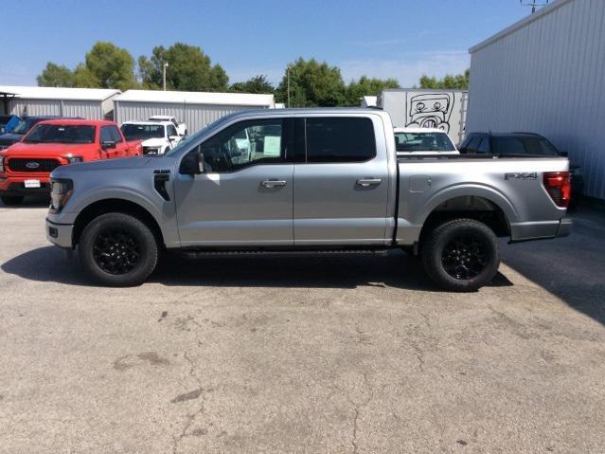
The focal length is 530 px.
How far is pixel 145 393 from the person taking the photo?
143 inches

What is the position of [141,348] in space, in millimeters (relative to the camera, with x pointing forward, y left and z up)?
(4361, 1327, -999)

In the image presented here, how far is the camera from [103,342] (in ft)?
14.7

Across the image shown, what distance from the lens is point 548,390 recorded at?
3754 mm

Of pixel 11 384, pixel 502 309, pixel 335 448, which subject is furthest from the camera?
pixel 502 309

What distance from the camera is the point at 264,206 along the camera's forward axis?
5668mm

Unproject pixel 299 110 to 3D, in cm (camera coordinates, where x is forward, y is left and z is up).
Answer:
(583, 3, 129)

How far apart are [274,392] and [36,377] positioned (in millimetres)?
1733

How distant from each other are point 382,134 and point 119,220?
300cm

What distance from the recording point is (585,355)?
4.34m

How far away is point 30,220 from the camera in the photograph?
10.1m

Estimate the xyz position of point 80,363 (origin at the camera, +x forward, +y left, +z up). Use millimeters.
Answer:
(4068, 1704, -1049)

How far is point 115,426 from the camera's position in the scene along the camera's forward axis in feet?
10.6

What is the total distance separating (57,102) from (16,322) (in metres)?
38.3

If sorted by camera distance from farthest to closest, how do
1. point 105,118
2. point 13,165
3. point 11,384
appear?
point 105,118 → point 13,165 → point 11,384

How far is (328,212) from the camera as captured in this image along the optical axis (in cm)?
571

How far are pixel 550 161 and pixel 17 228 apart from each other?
27.7ft

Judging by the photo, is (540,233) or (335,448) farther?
(540,233)

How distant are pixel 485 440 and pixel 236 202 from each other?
344 centimetres

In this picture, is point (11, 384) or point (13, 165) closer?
point (11, 384)

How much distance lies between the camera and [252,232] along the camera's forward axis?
5719 millimetres

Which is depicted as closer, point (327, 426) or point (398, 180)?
point (327, 426)

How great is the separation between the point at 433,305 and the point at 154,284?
10.2ft
